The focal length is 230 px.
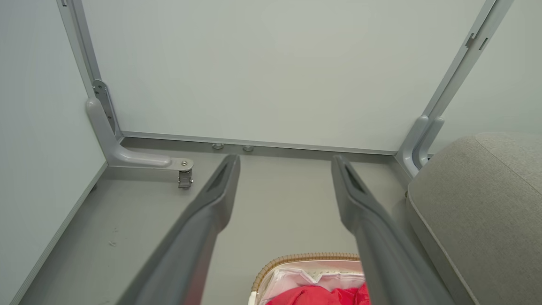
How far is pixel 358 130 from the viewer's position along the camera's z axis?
0.761m

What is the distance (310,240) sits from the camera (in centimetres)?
59.6

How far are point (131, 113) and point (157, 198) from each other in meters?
0.256

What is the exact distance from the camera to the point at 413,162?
2.728 ft

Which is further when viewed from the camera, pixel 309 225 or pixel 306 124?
pixel 306 124

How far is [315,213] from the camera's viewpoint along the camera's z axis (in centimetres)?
66.4

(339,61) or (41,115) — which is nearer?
(41,115)

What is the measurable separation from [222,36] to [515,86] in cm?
94.1

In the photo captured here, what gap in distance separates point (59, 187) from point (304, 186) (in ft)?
1.980

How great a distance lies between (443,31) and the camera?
1.894ft

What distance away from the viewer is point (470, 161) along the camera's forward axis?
457 mm

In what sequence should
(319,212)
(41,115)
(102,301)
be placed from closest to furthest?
1. (41,115)
2. (102,301)
3. (319,212)

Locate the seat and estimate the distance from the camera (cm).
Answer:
(504, 214), 37.7 cm

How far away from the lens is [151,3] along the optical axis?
0.497 m

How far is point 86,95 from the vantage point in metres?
0.490

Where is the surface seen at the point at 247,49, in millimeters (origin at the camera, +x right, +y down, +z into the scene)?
(-60, -261, 573)

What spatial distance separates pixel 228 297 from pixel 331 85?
1.934 feet

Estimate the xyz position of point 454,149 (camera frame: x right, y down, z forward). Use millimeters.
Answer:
(423, -6, 504)
